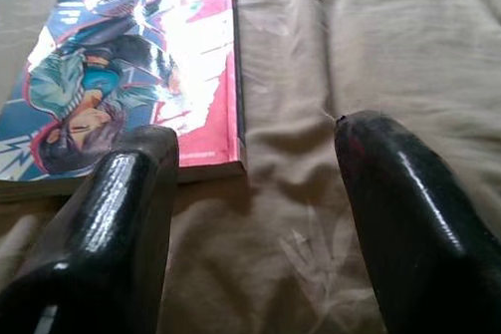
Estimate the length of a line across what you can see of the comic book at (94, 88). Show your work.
Real size ≈ 15.1 cm
Edge pixels: (11, 94), (239, 79)
Size in pixels = √((239 - 11)² + (94 - 79)²) = 228 px
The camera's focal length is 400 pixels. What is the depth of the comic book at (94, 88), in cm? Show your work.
Depth = focal length · real size / size in pixels = 400 · 15.1 / 228 = 26.5 cm
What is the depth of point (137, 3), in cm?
34.4
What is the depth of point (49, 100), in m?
0.260
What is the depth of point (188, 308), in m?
0.196
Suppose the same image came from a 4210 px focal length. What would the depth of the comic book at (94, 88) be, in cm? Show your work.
Depth = focal length · real size / size in pixels = 4210 · 15.1 / 228 = 278.8 cm
